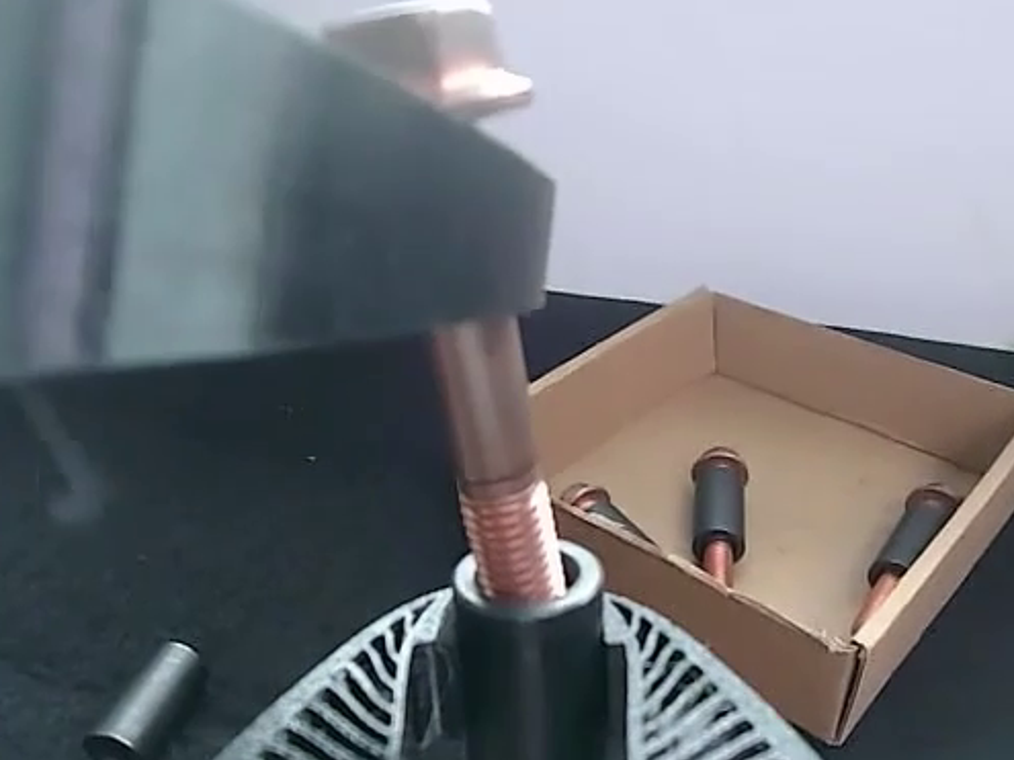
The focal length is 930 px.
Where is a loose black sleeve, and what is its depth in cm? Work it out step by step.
Position in the image: (144, 703)
Edge pixels: (125, 689), (173, 728)
Apparent size = sqrt((173 - 125)^2 + (728 - 689)^2) = 62 px
Physical size ≈ 2.0 cm
Distance from the camera = focal length * physical size / apparent size = 930 * 2.0 / 62 = 30.0 cm
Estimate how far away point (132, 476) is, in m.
0.431
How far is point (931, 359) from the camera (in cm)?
45.4
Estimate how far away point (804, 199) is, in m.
0.441
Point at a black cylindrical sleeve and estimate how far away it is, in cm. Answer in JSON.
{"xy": [533, 738], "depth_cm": 12.0}
